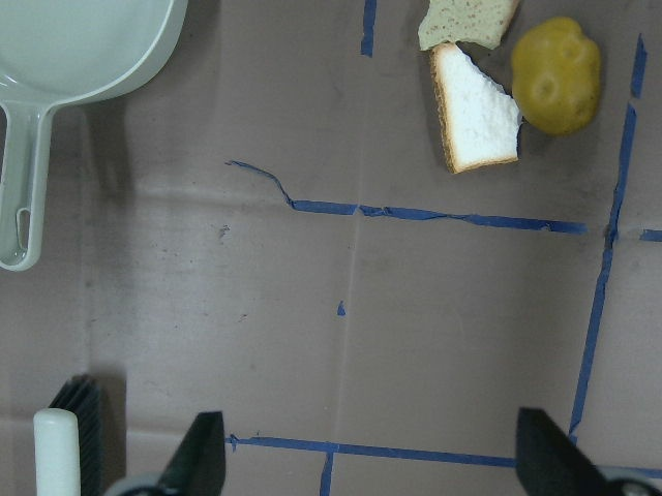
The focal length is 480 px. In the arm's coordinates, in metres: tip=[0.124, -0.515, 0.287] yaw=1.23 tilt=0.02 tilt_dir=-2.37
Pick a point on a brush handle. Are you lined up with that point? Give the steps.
Brush handle: at (56, 426)
Going straight down, the gripper lands at: (351, 277)
Error right in the picture ≈ -0.262 m
Error up in the picture ≈ -0.120 m
Picture right, in the arm's axes = (cos(yaw), sin(yaw)) = (cos(1.23), sin(1.23)) = (0.334, 0.942)
Picture up, in the arm's axes = (-sin(yaw), cos(yaw)) = (-0.942, 0.334)
Move = error right × picture right + error up × picture up = -0.262 × (0.334, 0.942) + (-0.120) × (-0.942, 0.334) = (0.026, -0.287) m
Goal = tip + move = (0.124, -0.515) + (0.026, -0.287) = (0.150, -0.802) m
Distance to move = √(0.026² + (-0.287)²) = 0.288 m
Lined up (within 0.02 m)? 0.288 ≥ 0.02, so no
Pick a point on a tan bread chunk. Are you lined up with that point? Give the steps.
Tan bread chunk: at (477, 21)
Going straight down, the gripper lands at: (351, 277)
Error right in the picture ≈ 0.108 m
Error up in the picture ≈ 0.220 m
Picture right, in the arm's axes = (cos(yaw), sin(yaw)) = (cos(1.23), sin(1.23)) = (0.334, 0.942)
Picture up, in the arm's axes = (-sin(yaw), cos(yaw)) = (-0.942, 0.334)
Move = error right × picture right + error up × picture up = 0.108 × (0.334, 0.942) + 0.220 × (-0.942, 0.334) = (-0.171, 0.175) m
Goal = tip + move = (0.124, -0.515) + (-0.171, 0.175) = (-0.047, -0.340) m
Distance to move = √((-0.171)² + 0.175²) = 0.245 m
Lined up (within 0.02 m)? 0.245 ≥ 0.02, so no
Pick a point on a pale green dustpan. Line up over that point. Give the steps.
Pale green dustpan: at (69, 52)
Going straight down, the gripper lands at: (351, 277)
Error right in the picture ≈ -0.246 m
Error up in the picture ≈ 0.207 m
Picture right, in the arm's axes = (cos(yaw), sin(yaw)) = (cos(1.23), sin(1.23)) = (0.334, 0.942)
Picture up, in the arm's axes = (-sin(yaw), cos(yaw)) = (-0.942, 0.334)
Move = error right × picture right + error up × picture up = -0.246 × (0.334, 0.942) + 0.207 × (-0.942, 0.334) = (-0.277, -0.163) m
Goal = tip + move = (0.124, -0.515) + (-0.277, -0.163) = (-0.153, -0.678) m
Distance to move = √((-0.277)² + (-0.163)²) = 0.321 m
Lined up to begin with (within 0.02 m)? 0.321 ≥ 0.02, so no
